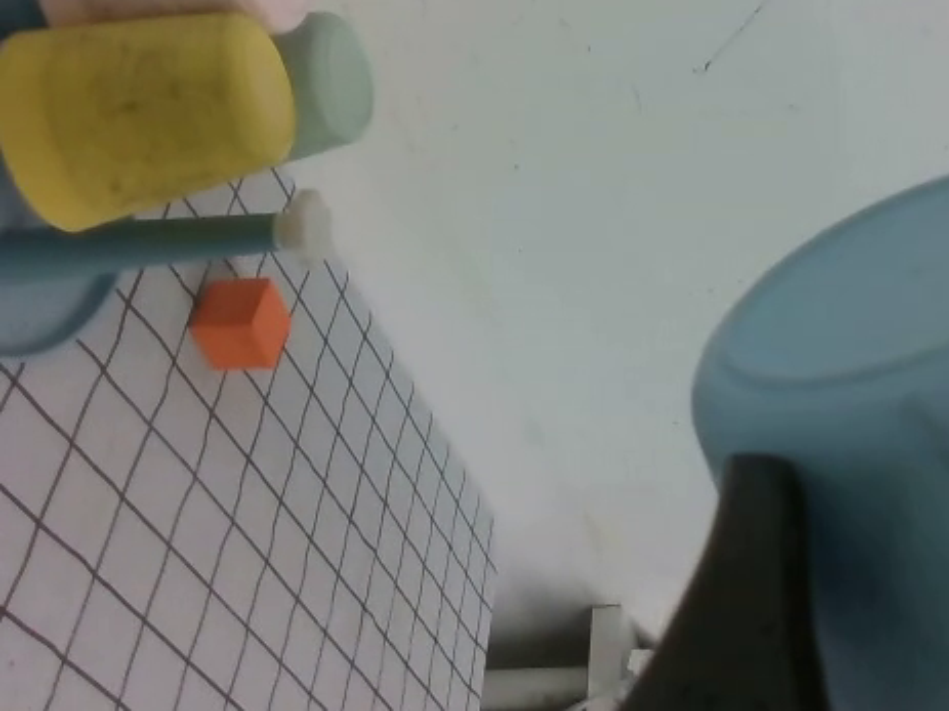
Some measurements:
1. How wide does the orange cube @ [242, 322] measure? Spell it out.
Six centimetres.
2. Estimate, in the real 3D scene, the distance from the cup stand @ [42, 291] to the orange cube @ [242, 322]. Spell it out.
Thirteen centimetres.
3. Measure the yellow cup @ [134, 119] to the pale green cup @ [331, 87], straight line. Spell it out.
Eleven centimetres.
